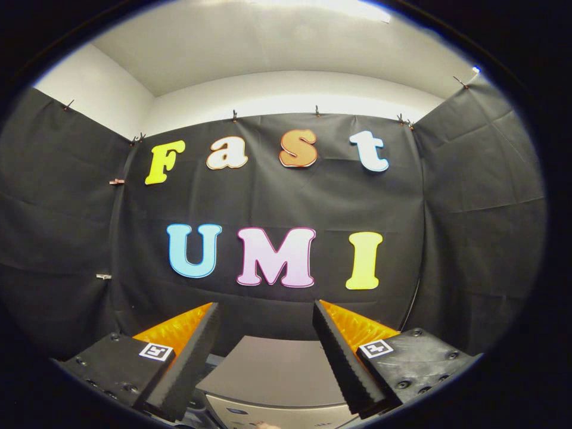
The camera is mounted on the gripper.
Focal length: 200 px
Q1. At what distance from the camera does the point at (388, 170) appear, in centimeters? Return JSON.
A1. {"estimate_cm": 87.9}

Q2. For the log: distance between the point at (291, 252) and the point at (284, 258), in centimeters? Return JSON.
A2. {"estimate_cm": 4.2}

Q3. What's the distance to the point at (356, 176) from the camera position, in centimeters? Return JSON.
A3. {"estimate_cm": 89.0}

